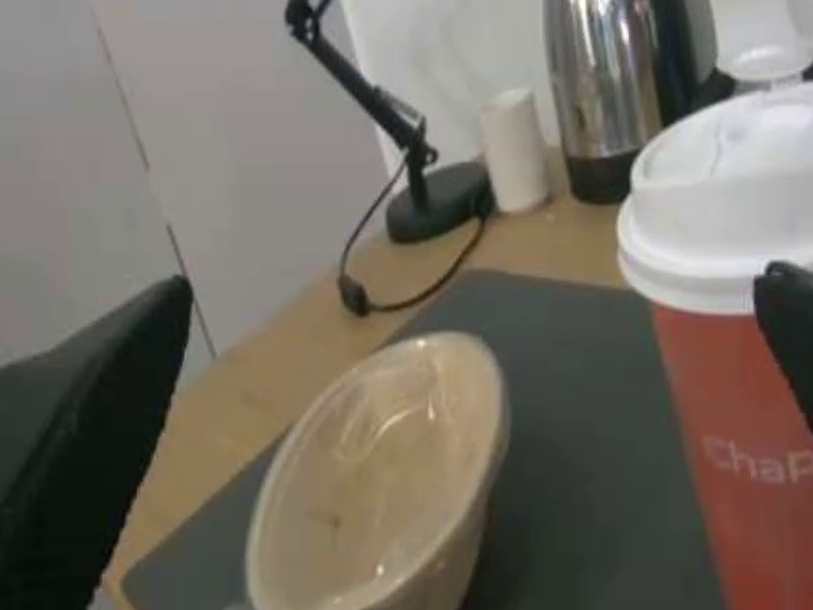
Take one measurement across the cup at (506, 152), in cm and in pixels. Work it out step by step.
Real size: about 6.8 cm
Endpoints: (485, 158), (544, 144)
Size in the image = sqrt((544 - 485)^2 + (158 - 144)^2) = 61 px
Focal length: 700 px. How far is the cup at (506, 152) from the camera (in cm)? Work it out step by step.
Depth = focal length * real size / size in the image = 700 * 6.8 / 61 = 78.0 cm
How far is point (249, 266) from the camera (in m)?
1.298
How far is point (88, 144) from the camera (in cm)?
116.7
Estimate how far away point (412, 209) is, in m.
0.915
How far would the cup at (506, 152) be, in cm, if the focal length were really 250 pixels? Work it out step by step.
Depth = focal length * real size / size in the image = 250 * 6.8 / 61 = 27.9 cm
